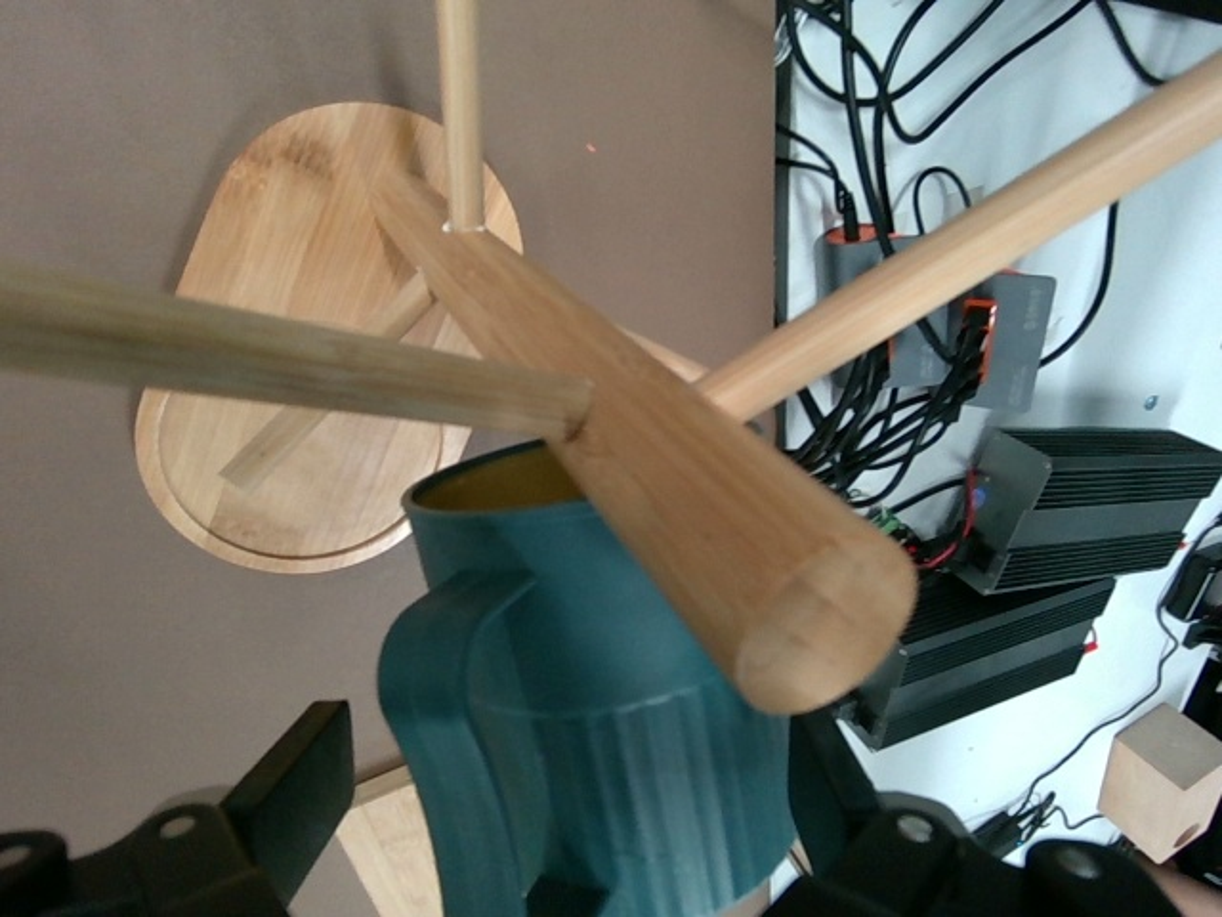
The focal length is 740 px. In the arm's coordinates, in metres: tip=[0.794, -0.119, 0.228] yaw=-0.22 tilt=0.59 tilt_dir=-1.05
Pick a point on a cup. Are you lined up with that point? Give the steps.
Cup: pixel (631, 707)
Spot straight below the gripper: (570, 747)
Gap right in the picture ≈ 0.006 m
Gap up in the picture ≈ 0.027 m
Picture right, in the arm's axes = (cos(yaw), sin(yaw)) = (cos(-0.22), sin(-0.22)) = (0.976, -0.218)
Picture up, in the arm's axes = (-sin(yaw), cos(yaw)) = (0.218, 0.976)
Move = gap right × picture right + gap up × picture up = 0.006 × (0.976, -0.218) + 0.027 × (0.218, 0.976) = (0.012, 0.025) m
Goal = tip + move = (0.794, -0.119) + (0.012, 0.025) = (0.806, -0.094) m
Length of the move = √(0.012² + 0.025²) = 0.028 m
Lined up (within 0.02 m)? 0.028 ≥ 0.02, so no
